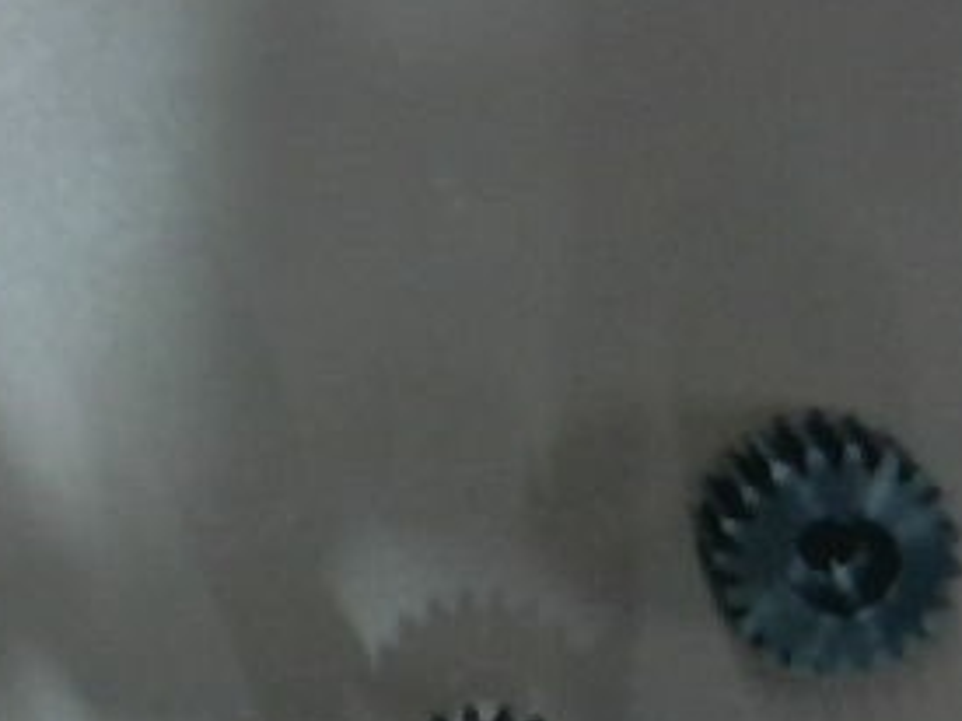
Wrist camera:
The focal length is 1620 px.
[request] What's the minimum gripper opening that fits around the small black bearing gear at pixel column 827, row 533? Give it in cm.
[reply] ~2.3 cm
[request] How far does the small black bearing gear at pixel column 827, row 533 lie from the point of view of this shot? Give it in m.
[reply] ~0.145 m
